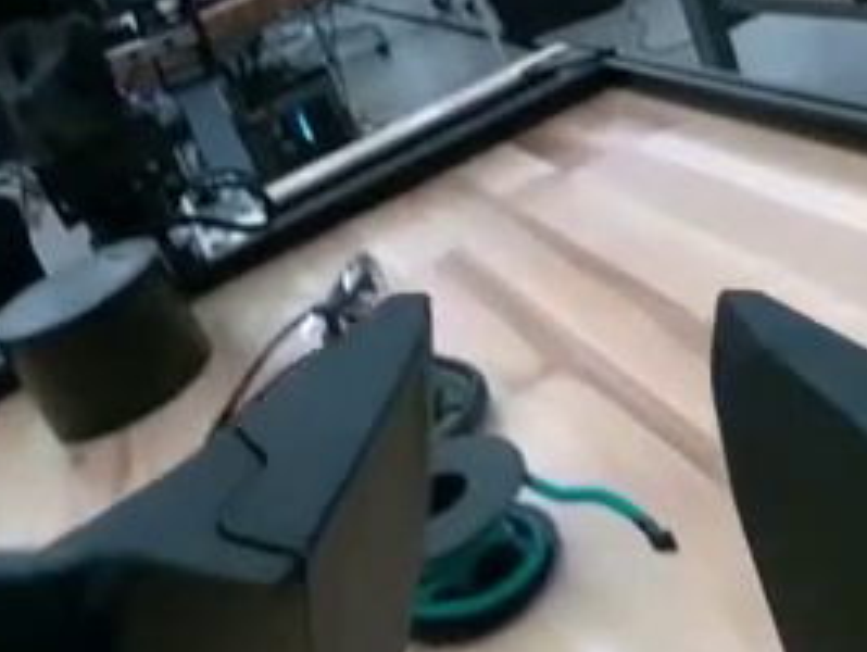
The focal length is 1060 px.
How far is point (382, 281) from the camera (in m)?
0.643
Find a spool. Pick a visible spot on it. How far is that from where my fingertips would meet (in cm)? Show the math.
Where the fingertips would meet: at (574, 350), depth ~ 10.9 cm
Spool: at (102, 337), depth ~ 57.8 cm
Forward = object depth - fingertip depth = 57.8 - 10.9 = 46.9 cm
Right of the fingertips ~ -21.4 cm
Down from the fingertips ~ 7.3 cm
Distance = sqrt(forward**2 + right**2 + down**2) = sqrt(46.9**2 + (-21.4)**2 + 7.3**2) = 52.1 cm
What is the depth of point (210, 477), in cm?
6.6
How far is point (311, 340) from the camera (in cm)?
60.8
